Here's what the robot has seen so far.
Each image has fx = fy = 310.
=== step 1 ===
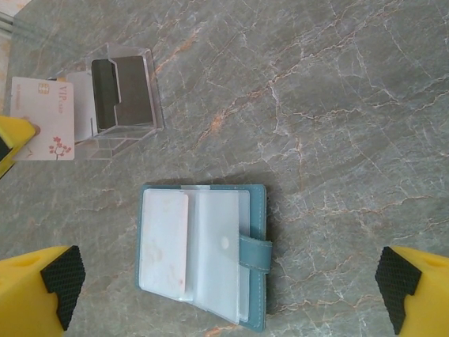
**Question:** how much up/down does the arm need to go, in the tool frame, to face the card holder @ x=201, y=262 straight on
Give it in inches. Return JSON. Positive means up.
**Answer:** {"up_in": -5.0}

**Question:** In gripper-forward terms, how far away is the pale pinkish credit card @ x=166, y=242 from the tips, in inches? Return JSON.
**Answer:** {"value_in": 5.8}

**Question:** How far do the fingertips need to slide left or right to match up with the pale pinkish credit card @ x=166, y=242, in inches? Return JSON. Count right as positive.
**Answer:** {"right_in": -2.3}

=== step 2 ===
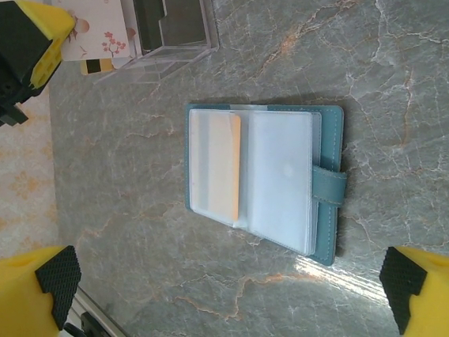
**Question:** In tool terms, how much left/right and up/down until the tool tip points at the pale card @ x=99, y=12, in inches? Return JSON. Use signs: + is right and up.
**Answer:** {"right_in": -4.3, "up_in": 2.3}

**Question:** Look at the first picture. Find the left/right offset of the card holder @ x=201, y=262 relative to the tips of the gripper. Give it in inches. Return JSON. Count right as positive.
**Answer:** {"right_in": -0.9}

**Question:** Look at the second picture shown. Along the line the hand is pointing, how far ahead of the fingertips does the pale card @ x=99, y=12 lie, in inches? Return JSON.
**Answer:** {"value_in": 8.5}

